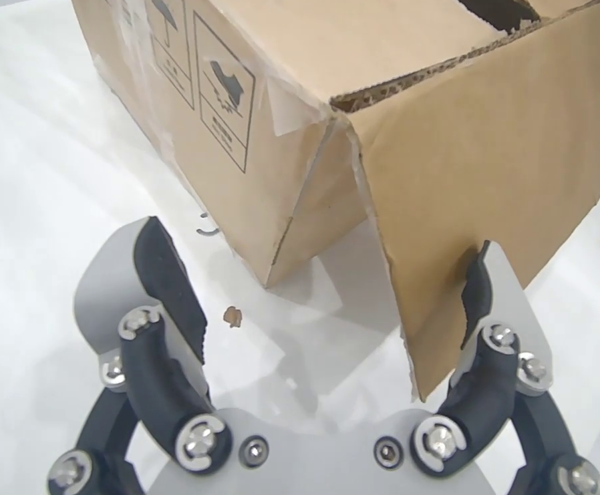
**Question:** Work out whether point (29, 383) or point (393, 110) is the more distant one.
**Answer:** point (29, 383)

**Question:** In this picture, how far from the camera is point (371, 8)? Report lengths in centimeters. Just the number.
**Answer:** 10.2

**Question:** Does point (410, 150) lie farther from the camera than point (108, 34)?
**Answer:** no

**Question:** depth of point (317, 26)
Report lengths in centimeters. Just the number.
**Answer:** 9.1

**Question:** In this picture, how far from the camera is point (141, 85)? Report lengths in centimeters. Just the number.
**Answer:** 17.9

